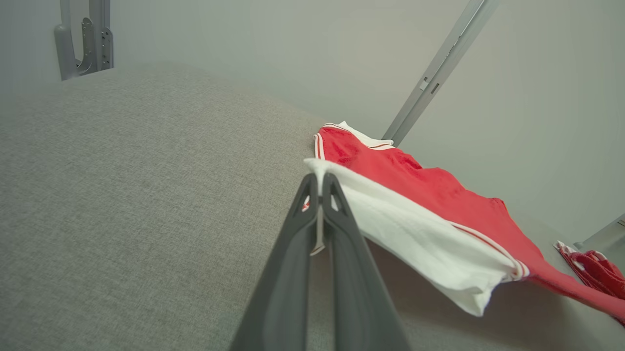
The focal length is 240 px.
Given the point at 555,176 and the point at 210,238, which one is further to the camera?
the point at 555,176

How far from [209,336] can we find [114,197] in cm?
12.8

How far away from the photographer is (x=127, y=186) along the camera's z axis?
0.193 m

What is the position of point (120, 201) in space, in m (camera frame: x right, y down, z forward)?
(-0.150, 0.026, 0.182)

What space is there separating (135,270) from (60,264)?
0.043 m

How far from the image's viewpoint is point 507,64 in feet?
1.934

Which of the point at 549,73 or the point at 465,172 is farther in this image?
the point at 465,172

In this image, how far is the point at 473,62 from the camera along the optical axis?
0.600 metres

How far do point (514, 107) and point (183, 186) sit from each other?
0.821 meters

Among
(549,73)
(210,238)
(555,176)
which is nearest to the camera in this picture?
(210,238)

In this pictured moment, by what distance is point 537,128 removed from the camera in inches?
26.27

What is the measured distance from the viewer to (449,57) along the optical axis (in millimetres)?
599

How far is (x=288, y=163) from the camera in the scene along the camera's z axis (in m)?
0.296

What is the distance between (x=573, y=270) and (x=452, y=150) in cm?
42.7

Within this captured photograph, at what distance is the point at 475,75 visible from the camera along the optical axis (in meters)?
0.615

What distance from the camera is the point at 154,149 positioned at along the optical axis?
0.233 meters

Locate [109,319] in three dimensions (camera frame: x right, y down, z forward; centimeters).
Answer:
(-11.9, 8.9, 13.2)

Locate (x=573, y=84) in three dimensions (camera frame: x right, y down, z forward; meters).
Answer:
(0.682, -0.221, 0.589)

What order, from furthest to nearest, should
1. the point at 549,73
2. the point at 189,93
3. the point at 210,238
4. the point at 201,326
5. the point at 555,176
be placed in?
the point at 555,176 → the point at 549,73 → the point at 189,93 → the point at 210,238 → the point at 201,326

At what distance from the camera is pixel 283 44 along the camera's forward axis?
63.9cm

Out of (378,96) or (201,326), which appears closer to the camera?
(201,326)

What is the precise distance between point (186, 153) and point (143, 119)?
0.070 meters

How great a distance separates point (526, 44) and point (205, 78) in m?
0.732
